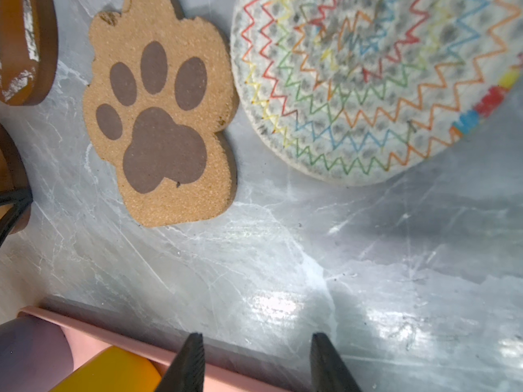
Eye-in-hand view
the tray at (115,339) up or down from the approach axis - down
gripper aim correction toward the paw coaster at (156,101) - 0.06m left / 0.06m up
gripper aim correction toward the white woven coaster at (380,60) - 0.04m right / 0.08m up
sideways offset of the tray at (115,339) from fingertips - 0.11m left
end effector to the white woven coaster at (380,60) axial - 0.04m
